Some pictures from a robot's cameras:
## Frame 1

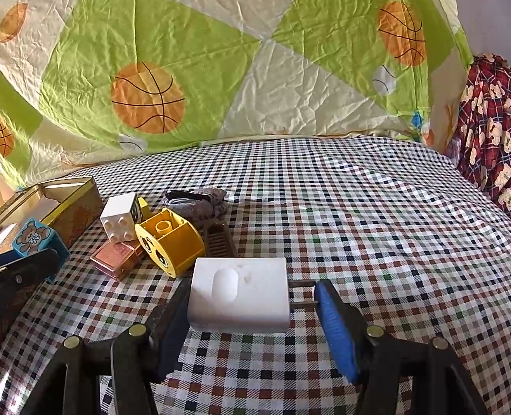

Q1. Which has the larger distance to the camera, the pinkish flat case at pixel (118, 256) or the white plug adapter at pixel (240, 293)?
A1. the pinkish flat case

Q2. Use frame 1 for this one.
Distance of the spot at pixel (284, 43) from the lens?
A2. 36.4 cm

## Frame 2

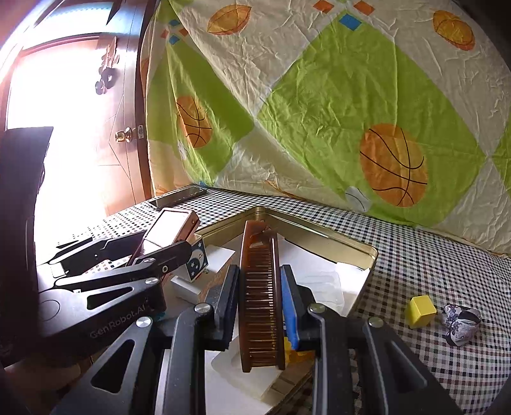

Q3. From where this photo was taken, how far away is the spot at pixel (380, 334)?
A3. 5.6 cm

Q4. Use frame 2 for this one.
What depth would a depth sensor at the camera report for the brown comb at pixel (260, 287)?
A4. 10.6 cm

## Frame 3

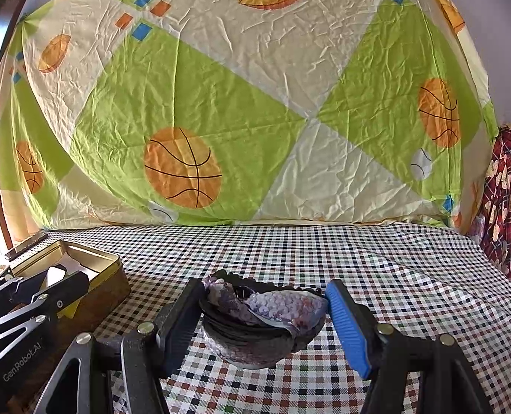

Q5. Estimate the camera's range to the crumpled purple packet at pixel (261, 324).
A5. 9.5 cm

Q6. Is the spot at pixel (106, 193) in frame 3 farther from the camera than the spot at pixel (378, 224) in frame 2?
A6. yes

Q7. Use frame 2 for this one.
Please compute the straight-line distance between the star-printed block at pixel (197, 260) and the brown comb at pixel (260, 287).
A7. 9.4 cm

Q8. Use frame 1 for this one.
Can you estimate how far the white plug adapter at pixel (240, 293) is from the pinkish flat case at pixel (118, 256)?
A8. 14.2 cm

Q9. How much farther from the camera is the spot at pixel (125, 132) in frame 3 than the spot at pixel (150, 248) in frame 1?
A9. 20.3 cm

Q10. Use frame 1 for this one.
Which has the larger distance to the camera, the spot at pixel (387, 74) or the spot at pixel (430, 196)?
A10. the spot at pixel (387, 74)

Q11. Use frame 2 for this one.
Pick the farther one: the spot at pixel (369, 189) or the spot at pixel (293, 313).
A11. the spot at pixel (369, 189)

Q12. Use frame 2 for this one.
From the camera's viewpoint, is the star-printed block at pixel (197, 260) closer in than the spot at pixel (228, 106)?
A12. yes

